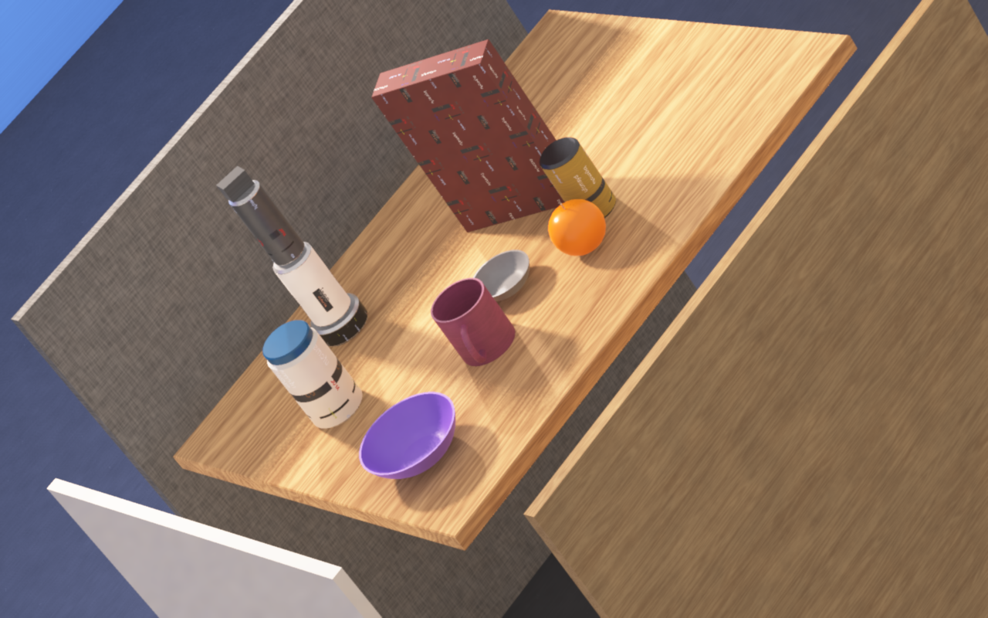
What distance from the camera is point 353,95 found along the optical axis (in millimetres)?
4958

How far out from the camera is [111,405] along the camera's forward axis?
4.731 m

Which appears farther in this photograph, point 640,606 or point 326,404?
point 326,404

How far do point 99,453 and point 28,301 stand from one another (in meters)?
1.748

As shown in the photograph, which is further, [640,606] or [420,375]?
[420,375]

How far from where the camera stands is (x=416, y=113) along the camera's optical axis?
454.9 centimetres

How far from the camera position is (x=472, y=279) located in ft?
14.532

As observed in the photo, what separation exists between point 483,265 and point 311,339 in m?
0.293

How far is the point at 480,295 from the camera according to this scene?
445.3cm

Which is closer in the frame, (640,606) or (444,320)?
(640,606)

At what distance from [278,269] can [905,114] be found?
964mm

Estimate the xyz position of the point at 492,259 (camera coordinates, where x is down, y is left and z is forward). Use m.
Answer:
(-0.072, 0.002, 4.562)

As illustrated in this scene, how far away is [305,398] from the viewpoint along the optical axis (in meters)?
4.472

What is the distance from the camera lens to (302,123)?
489.9 cm

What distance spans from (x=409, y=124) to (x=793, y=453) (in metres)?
0.792

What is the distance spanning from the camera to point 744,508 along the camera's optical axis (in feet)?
13.647

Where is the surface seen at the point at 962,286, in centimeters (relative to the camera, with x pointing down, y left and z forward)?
(-3.1, -66.2, 439.2)
